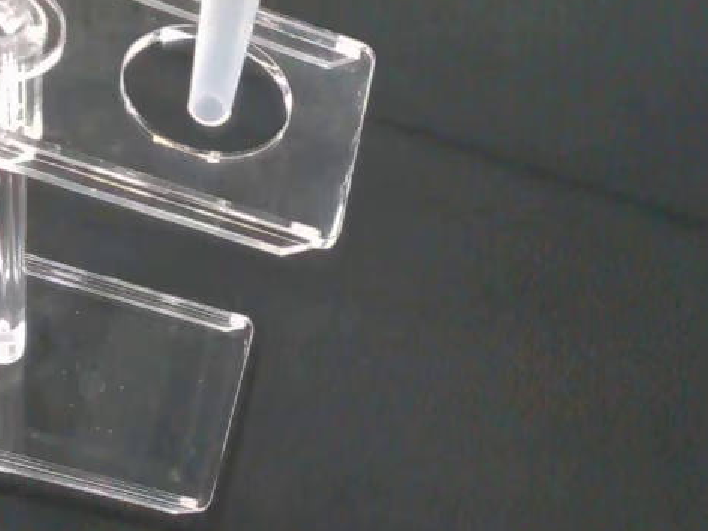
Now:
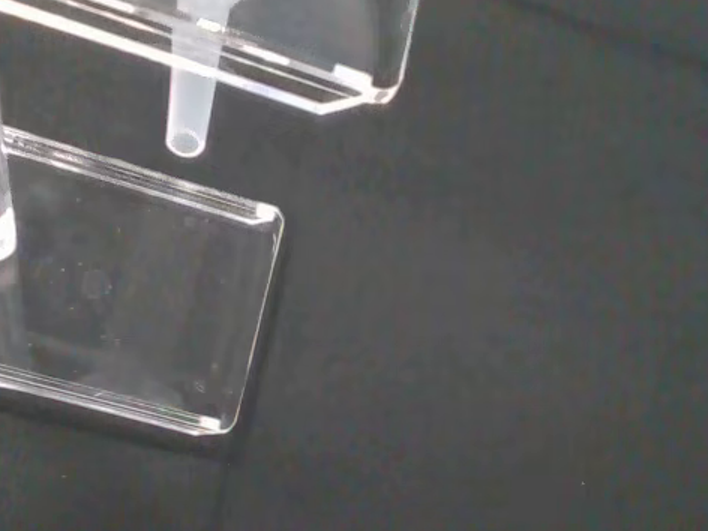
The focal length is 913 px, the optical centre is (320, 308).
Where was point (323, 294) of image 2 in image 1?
[287, 392]
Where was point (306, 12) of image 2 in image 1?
[271, 183]
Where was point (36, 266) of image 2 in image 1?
[41, 369]
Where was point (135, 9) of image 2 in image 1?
[145, 183]
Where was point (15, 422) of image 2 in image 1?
[19, 504]
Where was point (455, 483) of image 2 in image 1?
out of view
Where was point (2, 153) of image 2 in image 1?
[23, 275]
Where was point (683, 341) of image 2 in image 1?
[601, 434]
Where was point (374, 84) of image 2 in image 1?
[320, 236]
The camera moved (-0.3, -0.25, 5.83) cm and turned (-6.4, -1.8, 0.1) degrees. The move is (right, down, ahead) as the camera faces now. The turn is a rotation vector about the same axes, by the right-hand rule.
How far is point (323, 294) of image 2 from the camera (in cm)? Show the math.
Match in image 1: (287, 392)
Lens distortion: small
With the camera's turn undone = (287, 392) rotated by (6.4, 1.8, -0.1) degrees = (316, 290)
Disparity in x = 316 - 323 = -7 px, too small to triangulate
Depth ≈ 36.5 cm
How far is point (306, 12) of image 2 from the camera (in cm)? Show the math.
Match in image 1: (271, 183)
Lens distortion: small
With the camera's turn undone = (271, 183) rotated by (6.4, 1.8, -0.1) degrees = (299, 77)
Disparity in y = 77 - 12 = 65 px
Pixels from centre = 77 - 308 = -231 px
Depth = (focal length * move down - pixels from centre * move ahead) / disparity = (913 * (-0.25) - (-231) * 5.83) / 65 = (-228.25 - (-1346.73)) / 65 = 1118.48 / 65 = 17.2 cm
